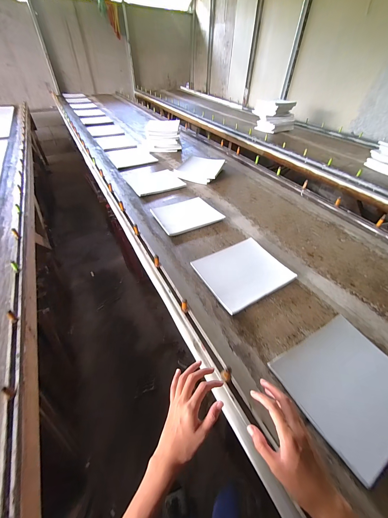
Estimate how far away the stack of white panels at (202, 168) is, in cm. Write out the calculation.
Opposite edges: (173, 170), (218, 175)
Actual size ≈ 26.5 cm
Apparent size = √((218 − 173)² + (175 − 170)²) = 45 px
Focal length ≈ 210 px
Depth = focal length × actual size ÷ apparent size = 210 × 26.5 ÷ 45 = 123.7 cm
